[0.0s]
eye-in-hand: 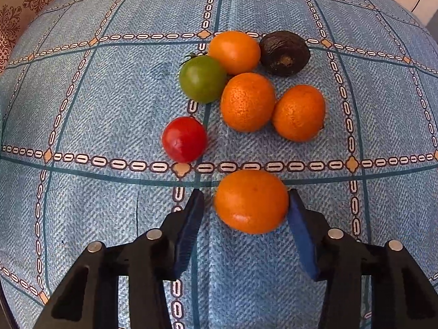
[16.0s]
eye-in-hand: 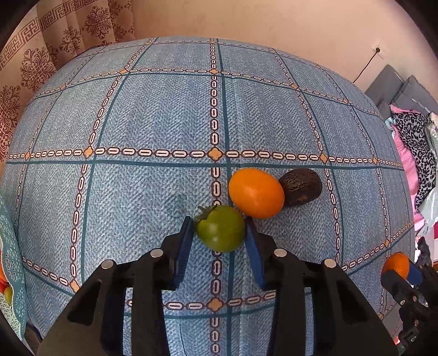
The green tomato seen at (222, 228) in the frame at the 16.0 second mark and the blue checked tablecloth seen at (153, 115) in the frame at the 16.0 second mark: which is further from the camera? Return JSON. {"answer": "blue checked tablecloth"}
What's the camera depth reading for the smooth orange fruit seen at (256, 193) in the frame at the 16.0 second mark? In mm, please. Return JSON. {"answer_mm": 111}
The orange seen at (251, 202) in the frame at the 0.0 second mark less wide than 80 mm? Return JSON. {"answer": true}
